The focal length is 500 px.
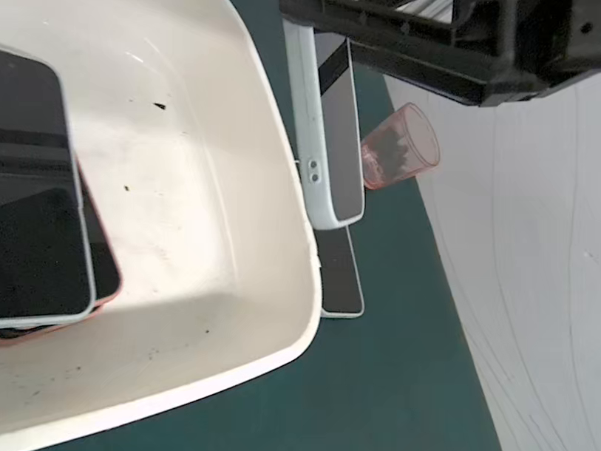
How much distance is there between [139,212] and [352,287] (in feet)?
0.793

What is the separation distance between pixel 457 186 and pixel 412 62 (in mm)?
600

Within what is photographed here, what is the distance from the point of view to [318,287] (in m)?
0.335

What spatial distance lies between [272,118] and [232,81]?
46mm

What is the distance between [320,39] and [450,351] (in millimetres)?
510

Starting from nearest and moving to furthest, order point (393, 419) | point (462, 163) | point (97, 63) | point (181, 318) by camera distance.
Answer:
point (181, 318) < point (97, 63) < point (393, 419) < point (462, 163)

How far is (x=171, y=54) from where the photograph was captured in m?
0.401

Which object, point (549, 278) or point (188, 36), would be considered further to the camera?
point (549, 278)

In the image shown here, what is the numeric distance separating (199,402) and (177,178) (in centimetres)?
16.1

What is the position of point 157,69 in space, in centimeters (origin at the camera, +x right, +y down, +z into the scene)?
(-11.7, -11.4, 40.5)

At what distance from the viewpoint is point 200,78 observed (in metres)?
0.400

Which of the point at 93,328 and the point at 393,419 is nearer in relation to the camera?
the point at 93,328

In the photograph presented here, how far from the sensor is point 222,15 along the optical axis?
0.382 m

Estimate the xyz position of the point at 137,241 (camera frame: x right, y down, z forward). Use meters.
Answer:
(-0.113, 0.011, 0.334)

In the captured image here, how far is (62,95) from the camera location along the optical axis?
28.7cm

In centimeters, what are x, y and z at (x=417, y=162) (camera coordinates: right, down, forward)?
(12.3, -6.0, 57.2)

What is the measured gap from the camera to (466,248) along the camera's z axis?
736 millimetres

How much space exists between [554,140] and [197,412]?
56.7 cm

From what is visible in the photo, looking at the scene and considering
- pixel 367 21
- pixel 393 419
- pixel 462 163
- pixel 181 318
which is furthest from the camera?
pixel 462 163

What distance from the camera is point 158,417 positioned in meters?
0.298

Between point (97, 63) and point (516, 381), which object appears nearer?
point (97, 63)

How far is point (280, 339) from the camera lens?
0.319 m

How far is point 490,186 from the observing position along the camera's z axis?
2.371 ft
